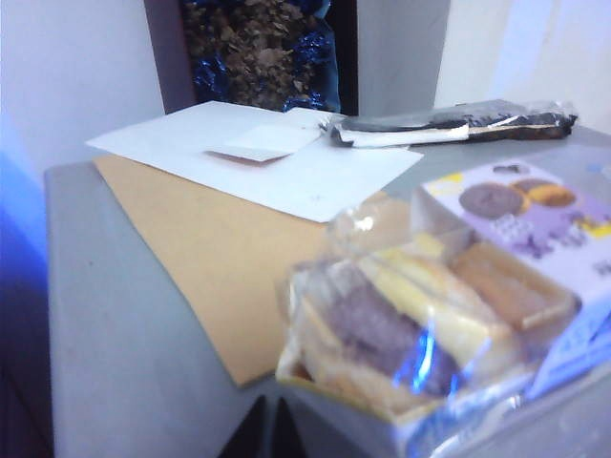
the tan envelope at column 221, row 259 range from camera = 0.214 m.
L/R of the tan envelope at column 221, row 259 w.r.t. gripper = Left.
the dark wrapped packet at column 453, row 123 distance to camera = 0.363 m.
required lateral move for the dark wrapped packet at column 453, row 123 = Right.
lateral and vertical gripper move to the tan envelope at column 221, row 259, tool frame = 0.038 m left, 0.037 m down.
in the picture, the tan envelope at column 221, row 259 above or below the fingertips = Above.
